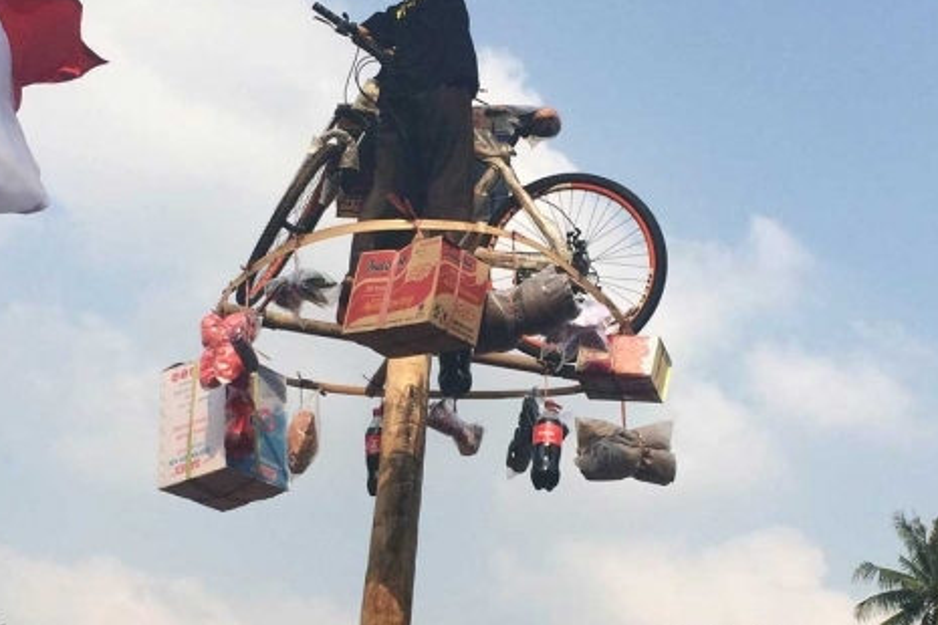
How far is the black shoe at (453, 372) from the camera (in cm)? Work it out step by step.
Edge pixels: (455, 351), (455, 401)
True size across the view ≈ 32.9 cm
Size in the image = 401 − 351 = 50 px
Focal length ≈ 1450 px
Depth = focal length × true size / size in the image = 1450 × 32.9 / 50 = 954.1 cm
